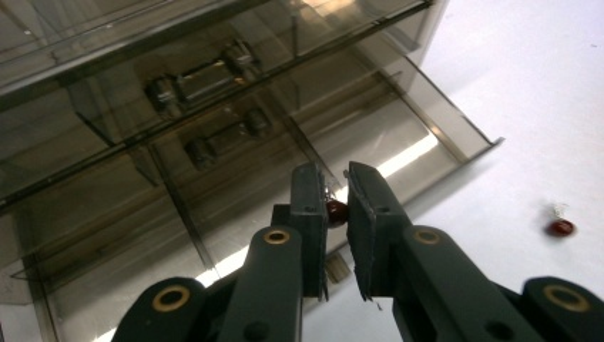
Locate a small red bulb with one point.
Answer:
[336,211]

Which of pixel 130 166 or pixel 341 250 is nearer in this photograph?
pixel 130 166

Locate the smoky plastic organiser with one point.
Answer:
[214,107]

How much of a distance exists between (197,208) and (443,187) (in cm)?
13.5

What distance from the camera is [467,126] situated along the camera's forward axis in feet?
0.513

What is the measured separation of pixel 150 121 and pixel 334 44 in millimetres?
75

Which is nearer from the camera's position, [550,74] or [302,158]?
[302,158]

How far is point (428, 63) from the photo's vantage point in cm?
21.2

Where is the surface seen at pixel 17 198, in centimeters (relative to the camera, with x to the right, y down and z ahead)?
(-8.8, 0.9, 9.5)

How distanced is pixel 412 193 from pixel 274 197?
0.075 m

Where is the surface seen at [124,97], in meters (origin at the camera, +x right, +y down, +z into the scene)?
(-0.051, -0.021, 0.089)

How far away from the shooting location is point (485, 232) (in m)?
0.161

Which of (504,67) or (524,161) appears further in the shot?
(504,67)

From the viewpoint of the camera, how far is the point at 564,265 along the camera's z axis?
154 millimetres

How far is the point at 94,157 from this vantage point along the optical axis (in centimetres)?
10.0

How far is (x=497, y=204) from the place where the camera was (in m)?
0.168

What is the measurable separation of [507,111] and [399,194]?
95 mm

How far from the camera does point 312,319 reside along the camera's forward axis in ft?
0.471

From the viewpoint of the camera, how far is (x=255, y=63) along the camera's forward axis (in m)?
0.096
